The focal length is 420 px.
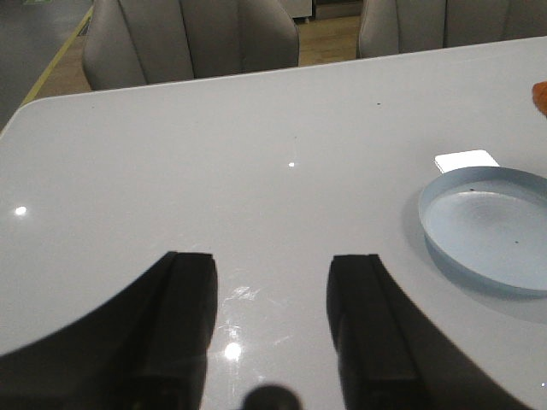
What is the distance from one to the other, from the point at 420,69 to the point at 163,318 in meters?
0.796

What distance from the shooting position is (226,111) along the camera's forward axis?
0.712m

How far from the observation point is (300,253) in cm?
45.3

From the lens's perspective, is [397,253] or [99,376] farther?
[397,253]

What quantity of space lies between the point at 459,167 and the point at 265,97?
0.349m

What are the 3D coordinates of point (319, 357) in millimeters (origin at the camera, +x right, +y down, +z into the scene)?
(39, 147, 361)

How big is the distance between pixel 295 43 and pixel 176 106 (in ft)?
1.235

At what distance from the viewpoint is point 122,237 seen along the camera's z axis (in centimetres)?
49.2

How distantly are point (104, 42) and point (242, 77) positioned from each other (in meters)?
0.345

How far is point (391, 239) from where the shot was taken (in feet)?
1.509

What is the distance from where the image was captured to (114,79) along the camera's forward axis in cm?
94.8

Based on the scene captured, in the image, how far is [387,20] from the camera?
0.942m

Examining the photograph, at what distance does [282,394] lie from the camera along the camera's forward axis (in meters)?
0.339

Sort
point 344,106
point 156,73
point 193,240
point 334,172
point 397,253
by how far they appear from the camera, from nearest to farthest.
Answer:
point 397,253, point 193,240, point 334,172, point 344,106, point 156,73

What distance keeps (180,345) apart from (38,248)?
48.4 cm

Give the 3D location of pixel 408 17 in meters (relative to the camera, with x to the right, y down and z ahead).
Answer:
(0.307, -0.387, 0.969)

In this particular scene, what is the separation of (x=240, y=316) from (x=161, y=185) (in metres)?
0.240

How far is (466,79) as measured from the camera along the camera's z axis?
742 millimetres

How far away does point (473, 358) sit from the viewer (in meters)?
0.352

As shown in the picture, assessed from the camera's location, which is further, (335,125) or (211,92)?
(211,92)

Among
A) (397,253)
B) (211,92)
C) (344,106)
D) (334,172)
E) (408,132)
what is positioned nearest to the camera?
(397,253)

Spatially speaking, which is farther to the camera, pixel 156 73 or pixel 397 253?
pixel 156 73

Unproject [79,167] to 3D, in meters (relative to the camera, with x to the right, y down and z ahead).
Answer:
(-0.282, -0.026, 0.610)
